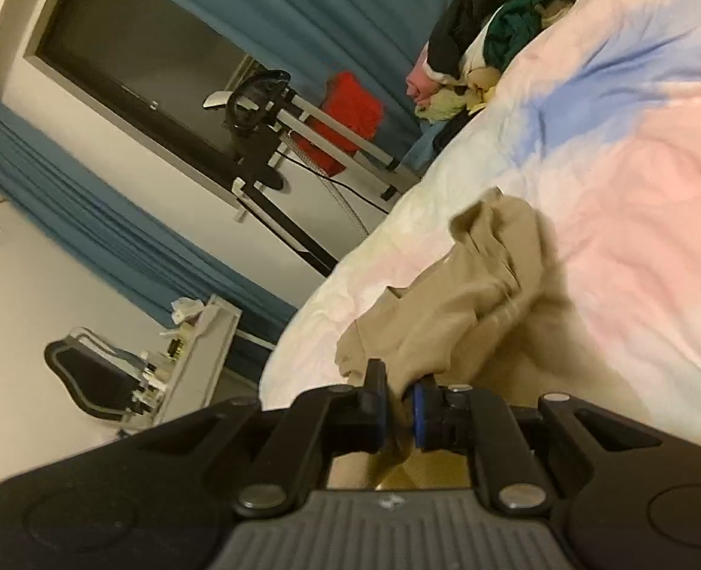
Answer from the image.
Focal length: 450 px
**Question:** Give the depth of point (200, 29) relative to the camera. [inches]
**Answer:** Approx. 66.8 in

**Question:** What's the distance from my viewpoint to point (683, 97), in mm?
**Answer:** Approx. 283 mm

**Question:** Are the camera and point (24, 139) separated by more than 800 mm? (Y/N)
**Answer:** Y

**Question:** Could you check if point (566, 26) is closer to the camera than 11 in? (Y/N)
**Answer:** N

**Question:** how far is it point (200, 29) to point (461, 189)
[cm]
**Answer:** Approx. 172.5 cm

